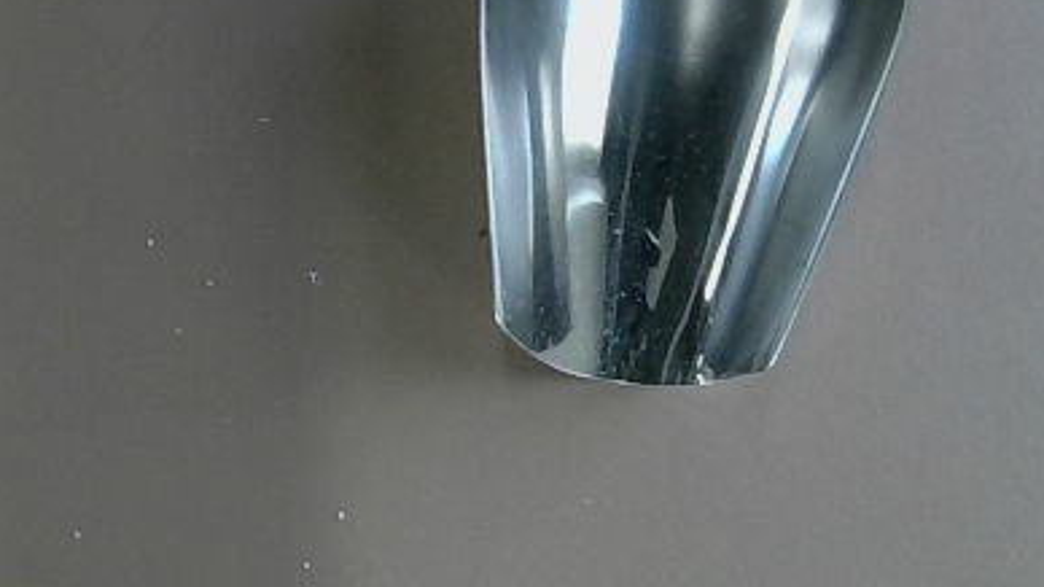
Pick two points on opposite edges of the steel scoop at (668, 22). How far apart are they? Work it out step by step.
Real size ≈ 9.5 cm
Opposite edges: (480, 22), (900, 22)
Size in the image = 900 − 480 = 420 px
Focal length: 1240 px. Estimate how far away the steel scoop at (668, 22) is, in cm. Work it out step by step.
Depth = focal length × real size ÷ size in the image = 1240 × 9.5 ÷ 420 = 28.0 cm
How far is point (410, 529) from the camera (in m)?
0.327
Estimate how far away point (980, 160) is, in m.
0.320
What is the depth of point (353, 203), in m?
0.323
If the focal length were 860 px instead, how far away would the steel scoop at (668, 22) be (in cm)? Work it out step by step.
Depth = focal length × real size ÷ size in the image = 860 × 9.5 ÷ 420 = 19.5 cm
